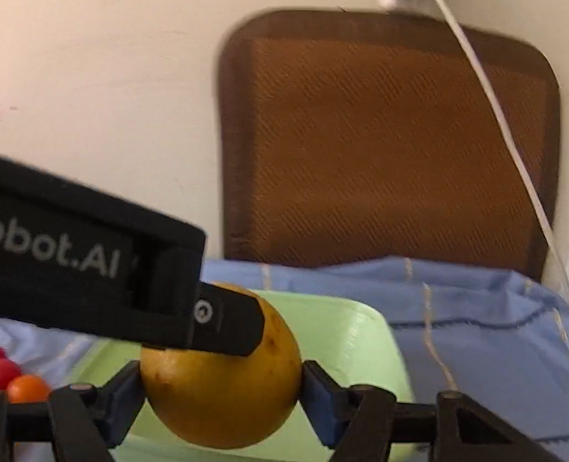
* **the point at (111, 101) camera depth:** 41.7 centimetres
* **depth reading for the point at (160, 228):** 5.9 centimetres
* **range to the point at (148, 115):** 42.0 centimetres
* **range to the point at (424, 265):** 41.6 centimetres
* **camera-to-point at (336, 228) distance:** 42.0 centimetres
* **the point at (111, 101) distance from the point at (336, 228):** 28.7 centimetres
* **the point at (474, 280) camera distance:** 40.9 centimetres
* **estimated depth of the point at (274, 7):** 37.9 centimetres
